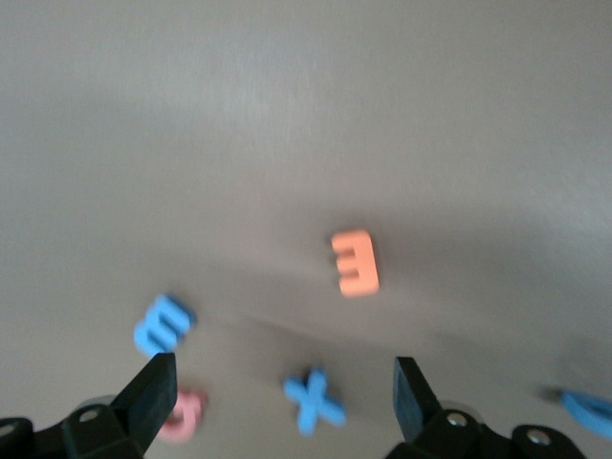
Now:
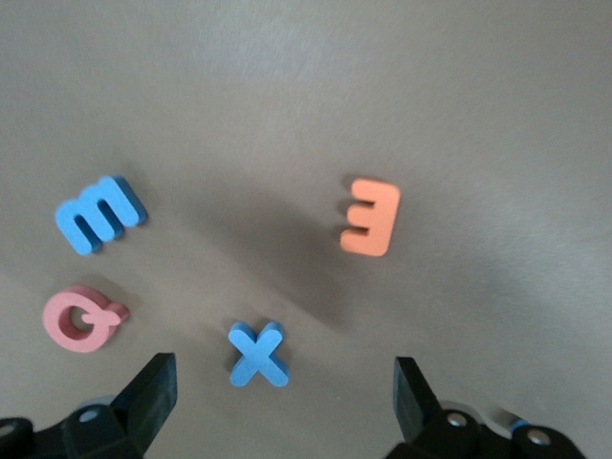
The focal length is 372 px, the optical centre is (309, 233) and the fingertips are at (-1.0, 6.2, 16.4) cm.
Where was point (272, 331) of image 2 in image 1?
[316, 376]
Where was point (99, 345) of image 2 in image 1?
[193, 432]
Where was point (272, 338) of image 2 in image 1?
[319, 382]
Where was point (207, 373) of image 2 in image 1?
[279, 432]
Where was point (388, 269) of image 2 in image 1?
[388, 297]
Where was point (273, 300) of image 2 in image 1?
[309, 351]
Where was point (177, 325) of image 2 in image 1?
[245, 397]
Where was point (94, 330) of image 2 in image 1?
[184, 420]
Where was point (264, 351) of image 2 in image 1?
[317, 396]
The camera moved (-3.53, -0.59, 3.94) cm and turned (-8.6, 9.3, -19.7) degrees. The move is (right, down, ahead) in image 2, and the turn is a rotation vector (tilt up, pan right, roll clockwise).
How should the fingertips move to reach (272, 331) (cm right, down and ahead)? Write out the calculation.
In image 1: (316, 376)
Lens distortion: small
Without the rotation = (316, 376) rotated by (8.6, -9.3, 19.7) degrees = (219, 302)
Shift in x = 219 - 272 = -53 px
Pixels from centre = 219 - 309 = -90 px
Depth = (focal length * move right - pixels from centre * move ahead) / shift = (372 * (-3.53) - (-90) * 3.94) / (-53) = (-1313.16 - (-354.6)) / (-53) = -958.56 / (-53) = 18.1 cm
Right of the camera = (x - centre x) * depth / focal length = (272 - 309) * 18.1 / 372 = -1.8 cm
Down from the camera = (y - centre y) * depth / focal length = (331 - 233) * 18.1 / 372 = 4.8 cm
Offset = (right, down, depth) - fingertips = (-1.8, 4.8, 18.1) - (-1.0, 6.2, 16.4) = (-0.8, -1.4, 1.7) cm
Between the fingers? no
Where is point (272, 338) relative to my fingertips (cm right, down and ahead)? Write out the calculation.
In image 1: (319, 382)
Lens distortion: small
Without the rotation = (319, 382) rotated by (8.6, -9.3, 19.7) degrees = (220, 308)
Shift in x = 220 - 272 = -52 px
Pixels from centre = 220 - 309 = -89 px
Depth = (focal length * move right - pixels from centre * move ahead) / shift = (372 * (-3.53) - (-89) * 3.94) / (-52) = (-1313.16 - (-350.66)) / (-52) = -962.5 / (-52) = 18.5 cm
Right of the camera = (x - centre x) * depth / focal length = (272 - 309) * 18.5 / 372 = -1.8 cm
Down from the camera = (y - centre y) * depth / focal length = (338 - 233) * 18.5 / 372 = 5.2 cm
Offset = (right, down, depth) - fingertips = (-1.8, 5.2, 18.5) - (-1.0, 6.2, 16.4) = (-0.8, -1.0, 2.1) cm
Between the fingers? no
